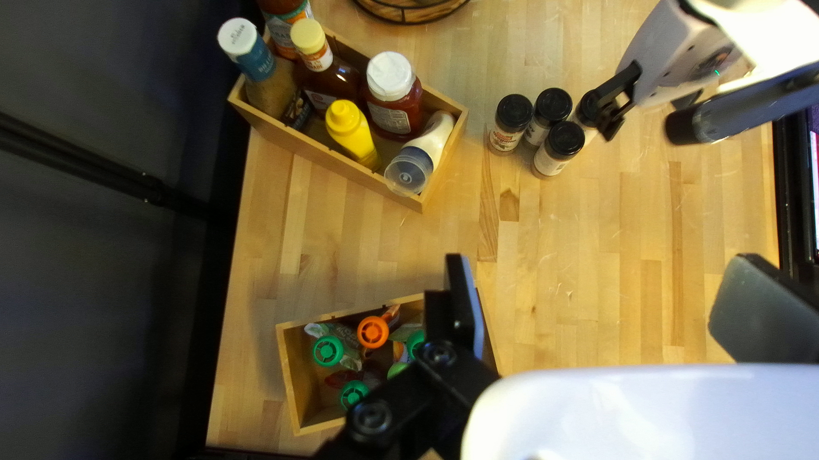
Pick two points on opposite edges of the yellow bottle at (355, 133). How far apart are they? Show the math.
Real size ≈ 3.9 cm
Edge pixels: (342, 145), (367, 125)
Size in pixels = sqrt((367 - 342)^2 + (145 - 125)^2) = 32 px
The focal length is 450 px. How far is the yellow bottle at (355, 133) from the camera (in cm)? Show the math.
Depth = focal length * real size / size in pixels = 450 * 3.9 / 32 = 54.8 cm
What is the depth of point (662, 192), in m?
0.636
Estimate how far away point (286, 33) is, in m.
0.511
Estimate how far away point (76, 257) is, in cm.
57.5
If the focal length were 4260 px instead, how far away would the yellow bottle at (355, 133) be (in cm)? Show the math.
Depth = focal length * real size / size in pixels = 4260 * 3.9 / 32 = 519.2 cm
